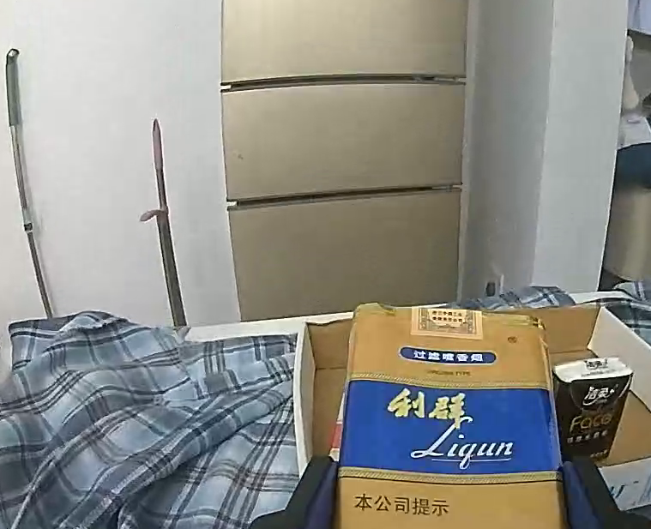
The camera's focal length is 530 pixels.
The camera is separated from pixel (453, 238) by 1.21 m.
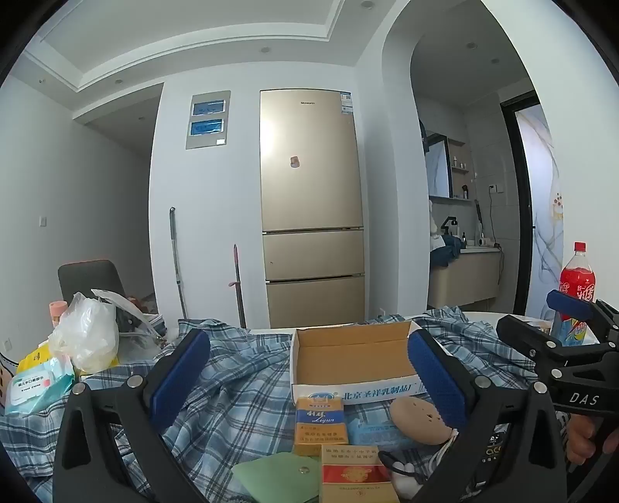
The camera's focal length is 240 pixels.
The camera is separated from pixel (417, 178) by 1.33 m.
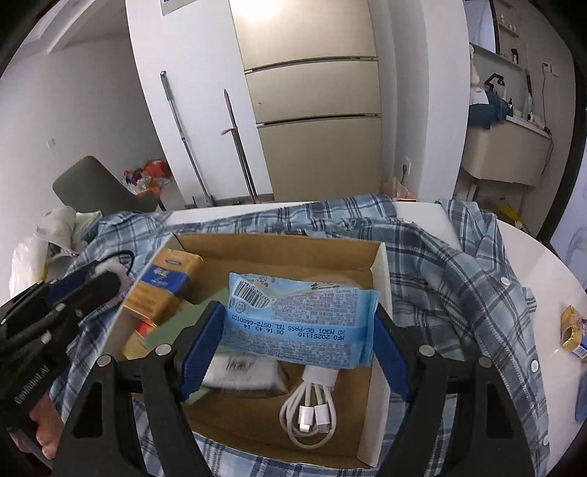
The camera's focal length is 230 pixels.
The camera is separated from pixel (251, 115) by 1.26 m.
